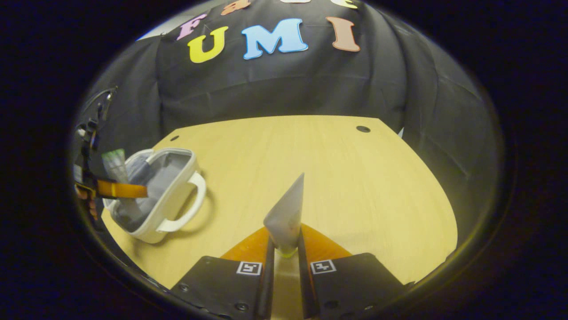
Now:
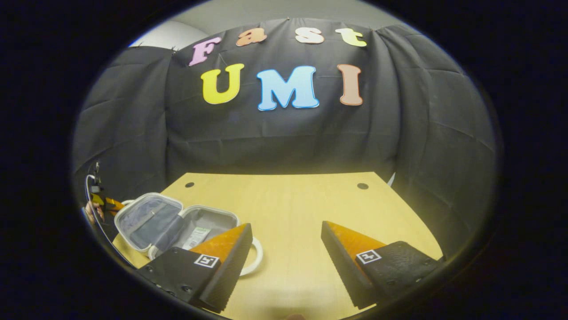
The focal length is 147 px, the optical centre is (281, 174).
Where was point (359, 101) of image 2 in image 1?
[355, 48]
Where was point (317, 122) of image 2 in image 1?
[308, 64]
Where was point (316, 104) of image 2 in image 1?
[304, 47]
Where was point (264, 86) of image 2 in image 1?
[249, 39]
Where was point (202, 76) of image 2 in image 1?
[189, 44]
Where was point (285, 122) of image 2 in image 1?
[272, 66]
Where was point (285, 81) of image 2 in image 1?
[271, 32]
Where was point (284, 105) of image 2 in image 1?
[270, 51]
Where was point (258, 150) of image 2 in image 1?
[247, 97]
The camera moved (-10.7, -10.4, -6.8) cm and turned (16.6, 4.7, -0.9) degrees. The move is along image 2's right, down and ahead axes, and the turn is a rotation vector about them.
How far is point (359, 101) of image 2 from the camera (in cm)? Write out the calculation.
In image 1: (355, 48)
Lens distortion: too large to triangulate
Depth ≈ 64.8 cm
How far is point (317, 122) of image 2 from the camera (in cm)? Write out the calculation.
In image 1: (308, 64)
Lens distortion: too large to triangulate
Depth ≈ 73.6 cm
